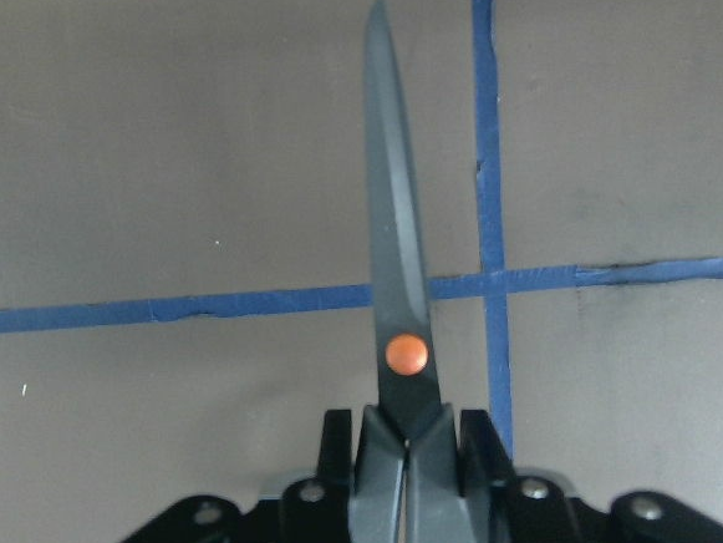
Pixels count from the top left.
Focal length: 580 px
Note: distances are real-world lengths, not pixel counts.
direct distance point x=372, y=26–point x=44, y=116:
0.152 metres
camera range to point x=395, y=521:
0.142 metres
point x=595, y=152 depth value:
0.243 metres
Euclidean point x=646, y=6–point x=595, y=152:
0.062 metres
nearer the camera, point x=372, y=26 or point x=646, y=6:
point x=372, y=26
